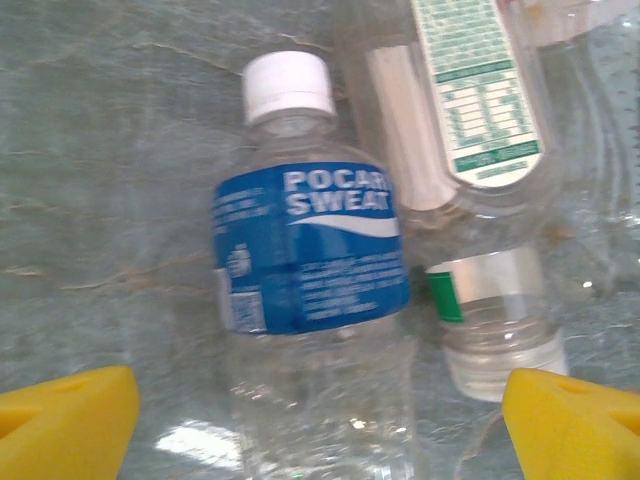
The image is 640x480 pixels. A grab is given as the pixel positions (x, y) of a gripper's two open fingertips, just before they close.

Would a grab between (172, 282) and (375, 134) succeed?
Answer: No

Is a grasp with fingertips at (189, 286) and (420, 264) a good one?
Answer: Yes

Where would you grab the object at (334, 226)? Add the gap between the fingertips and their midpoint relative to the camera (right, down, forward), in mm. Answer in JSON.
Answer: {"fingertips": [[192, 208], [404, 312]], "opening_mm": 82, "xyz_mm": [-5, 7, 137]}

